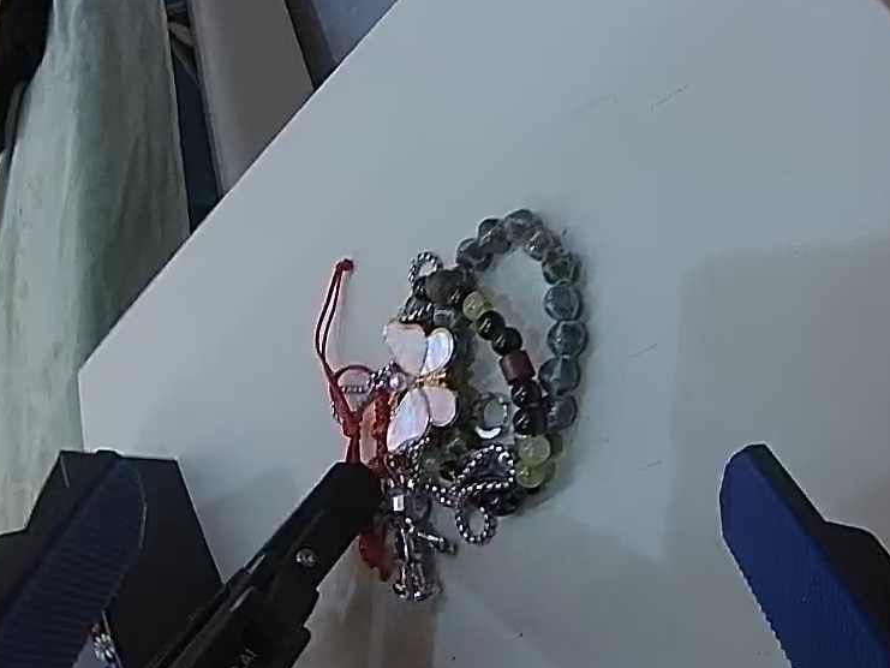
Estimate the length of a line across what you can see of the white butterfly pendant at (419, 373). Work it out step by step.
True size ≈ 3.4 cm
Endpoints: (419, 325), (421, 438)
Apparent size = sqrt((421 - 419)^2 + (438 - 325)^2) = 113 px
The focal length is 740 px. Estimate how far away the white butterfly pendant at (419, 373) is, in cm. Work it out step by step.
Depth = focal length * true size / apparent size = 740 * 3.4 / 113 = 22.3 cm
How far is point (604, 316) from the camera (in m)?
0.19
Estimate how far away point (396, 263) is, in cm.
25.2
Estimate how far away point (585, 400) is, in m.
0.19
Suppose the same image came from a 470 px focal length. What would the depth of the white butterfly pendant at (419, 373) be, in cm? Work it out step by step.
Depth = focal length * true size / apparent size = 470 * 3.4 / 113 = 14.1 cm
